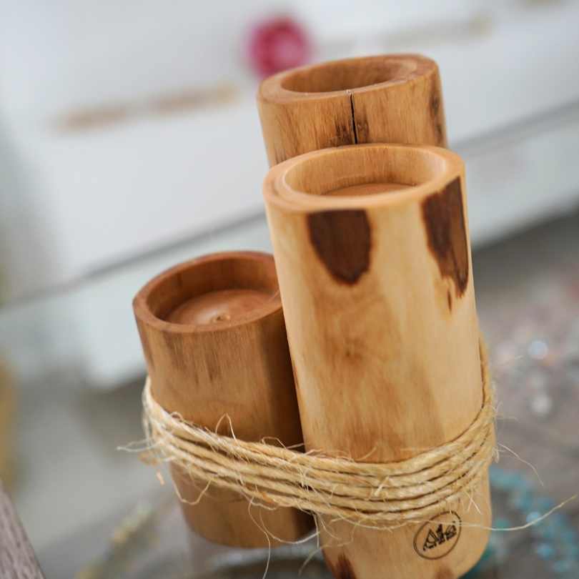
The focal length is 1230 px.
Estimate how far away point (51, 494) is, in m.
0.56
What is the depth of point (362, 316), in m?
0.36
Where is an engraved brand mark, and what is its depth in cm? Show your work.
Position in the image: (438, 536)
Edge pixels: (418, 554), (458, 516)
Span in the image = √((458 − 418)² + (554 − 516)²) = 55 px
Physical span ≈ 1.8 cm
Distance from the camera = focal length × physical span / span in the image = 1230 × 1.8 / 55 = 40.3 cm
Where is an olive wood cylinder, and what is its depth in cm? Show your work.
Position in the image: (223, 378)
Edge pixels: (204, 258), (251, 545)
Span in the image = √((251 − 204)² + (545 − 258)²) = 291 px
Physical span ≈ 9.9 cm
Distance from the camera = focal length × physical span / span in the image = 1230 × 9.9 / 291 = 41.8 cm
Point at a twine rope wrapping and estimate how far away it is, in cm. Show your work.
Position in the image: (331, 473)
Edge pixels: (154, 453), (479, 479)
Span in the image = √((479 − 154)² + (479 − 453)²) = 326 px
Physical span ≈ 10.5 cm
Distance from the camera = focal length × physical span / span in the image = 1230 × 10.5 / 326 = 39.6 cm
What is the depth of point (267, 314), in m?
0.41
